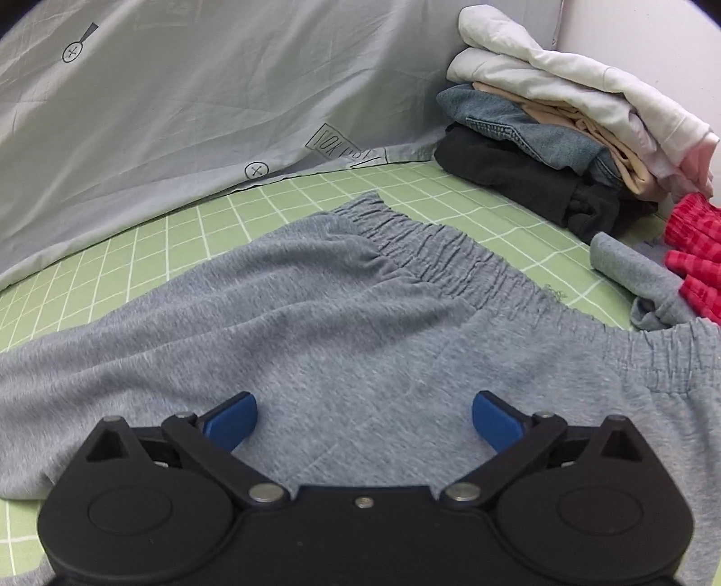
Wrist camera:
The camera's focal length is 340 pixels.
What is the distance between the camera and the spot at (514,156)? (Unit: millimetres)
about 310mm
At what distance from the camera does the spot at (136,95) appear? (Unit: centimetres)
about 24.8cm
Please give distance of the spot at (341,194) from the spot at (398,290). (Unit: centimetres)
about 19.3cm
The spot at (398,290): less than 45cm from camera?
yes
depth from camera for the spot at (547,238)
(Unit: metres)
about 0.277m
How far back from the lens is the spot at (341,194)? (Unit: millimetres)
about 339mm
